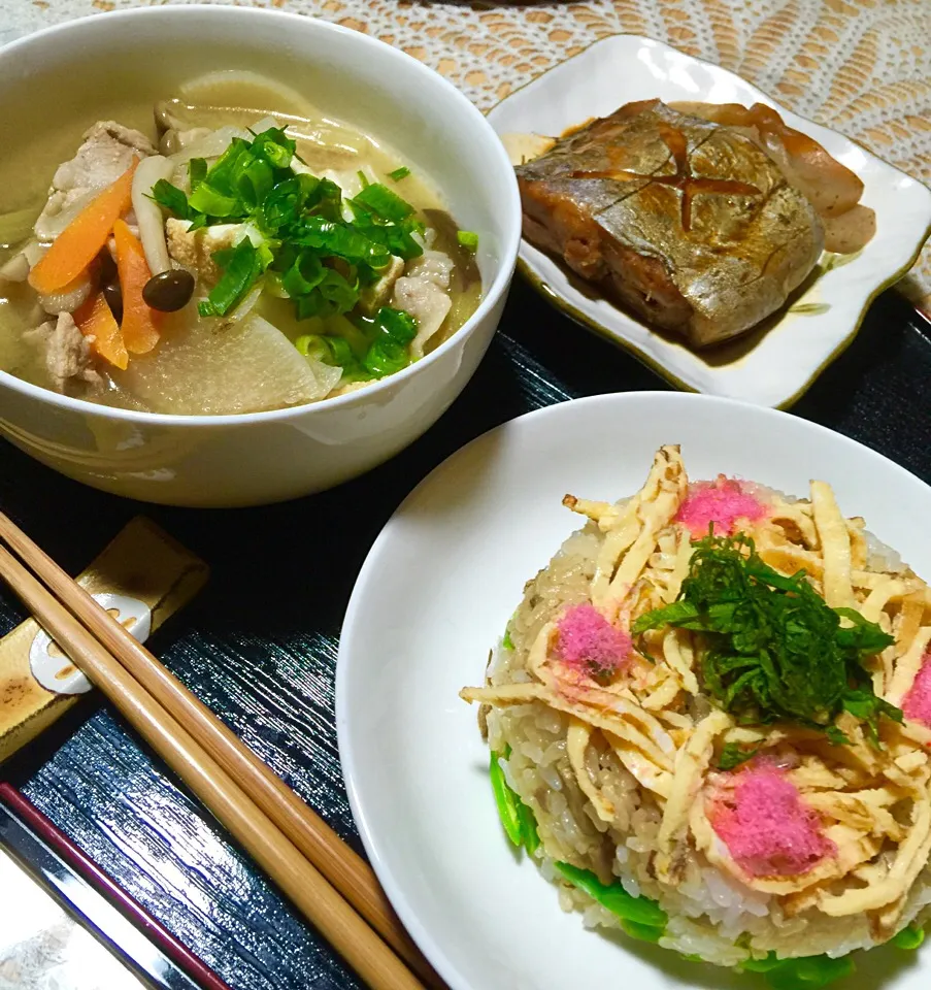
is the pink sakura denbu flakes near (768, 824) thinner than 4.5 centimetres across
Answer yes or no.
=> yes
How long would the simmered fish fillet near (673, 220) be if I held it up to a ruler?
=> 9.6 centimetres
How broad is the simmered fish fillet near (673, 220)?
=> 6.4 centimetres
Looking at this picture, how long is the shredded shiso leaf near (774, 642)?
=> 5.7 centimetres
